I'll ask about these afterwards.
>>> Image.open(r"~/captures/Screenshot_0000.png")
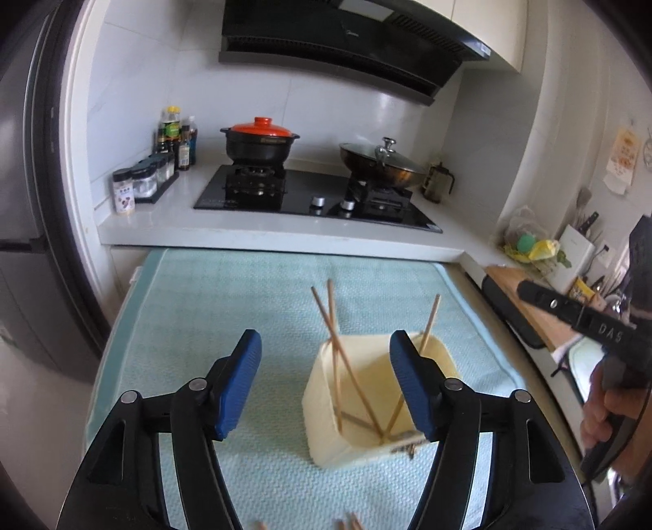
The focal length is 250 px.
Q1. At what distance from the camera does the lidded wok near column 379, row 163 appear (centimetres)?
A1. 67.0

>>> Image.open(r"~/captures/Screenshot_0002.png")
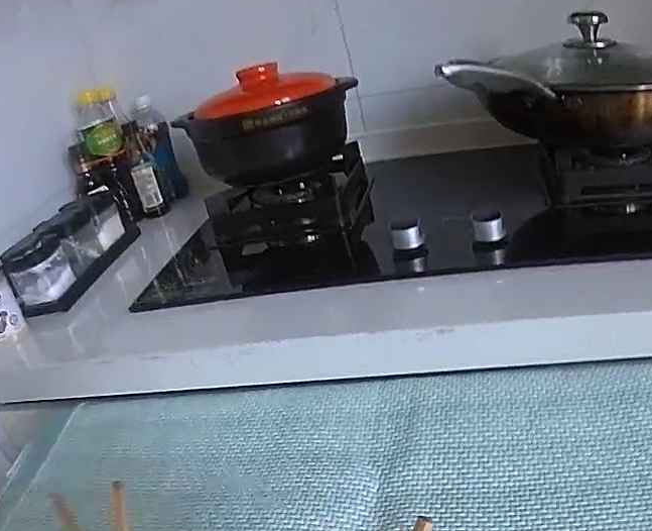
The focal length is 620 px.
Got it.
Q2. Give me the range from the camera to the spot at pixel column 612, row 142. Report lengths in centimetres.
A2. 62.9

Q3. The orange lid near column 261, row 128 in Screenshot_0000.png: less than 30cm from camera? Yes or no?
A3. No

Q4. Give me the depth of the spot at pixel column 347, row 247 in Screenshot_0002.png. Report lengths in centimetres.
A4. 73.1

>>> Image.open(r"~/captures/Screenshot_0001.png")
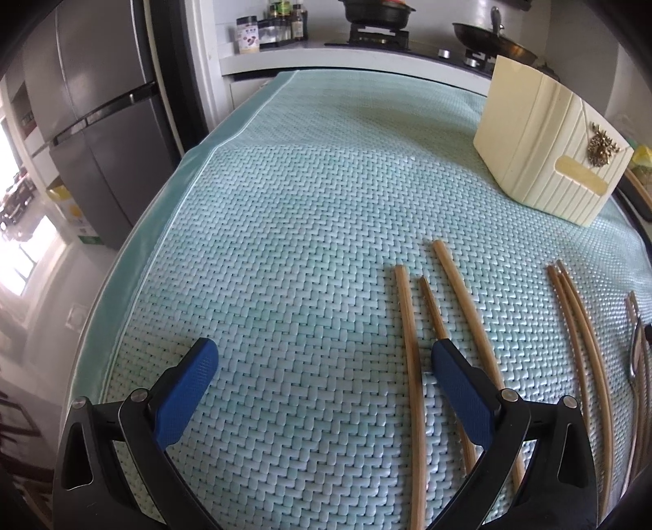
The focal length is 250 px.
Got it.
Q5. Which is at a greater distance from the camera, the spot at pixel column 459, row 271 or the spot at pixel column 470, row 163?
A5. spot at pixel column 470, row 163

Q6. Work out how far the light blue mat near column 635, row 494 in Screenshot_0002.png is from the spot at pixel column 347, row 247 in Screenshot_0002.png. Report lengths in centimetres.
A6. 43.8

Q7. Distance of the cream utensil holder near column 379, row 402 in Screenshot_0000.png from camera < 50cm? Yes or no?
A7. Yes

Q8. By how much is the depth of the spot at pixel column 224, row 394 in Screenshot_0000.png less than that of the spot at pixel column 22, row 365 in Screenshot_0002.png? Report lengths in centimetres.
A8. 60.5

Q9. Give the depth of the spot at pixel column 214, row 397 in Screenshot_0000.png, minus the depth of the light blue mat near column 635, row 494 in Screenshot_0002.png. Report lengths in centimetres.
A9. -31.3

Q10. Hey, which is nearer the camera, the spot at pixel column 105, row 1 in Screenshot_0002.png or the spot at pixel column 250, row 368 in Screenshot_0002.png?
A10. spot at pixel column 250, row 368 in Screenshot_0002.png

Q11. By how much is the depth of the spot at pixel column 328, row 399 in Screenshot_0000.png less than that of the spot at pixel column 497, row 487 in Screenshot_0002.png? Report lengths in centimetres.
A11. 22.4

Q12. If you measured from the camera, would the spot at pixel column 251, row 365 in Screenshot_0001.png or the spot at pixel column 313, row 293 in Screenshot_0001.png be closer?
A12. spot at pixel column 251, row 365 in Screenshot_0001.png

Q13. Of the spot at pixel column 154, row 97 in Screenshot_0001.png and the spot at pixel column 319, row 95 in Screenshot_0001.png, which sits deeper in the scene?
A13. spot at pixel column 154, row 97 in Screenshot_0001.png

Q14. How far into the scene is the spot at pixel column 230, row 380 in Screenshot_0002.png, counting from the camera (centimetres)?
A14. 60.6

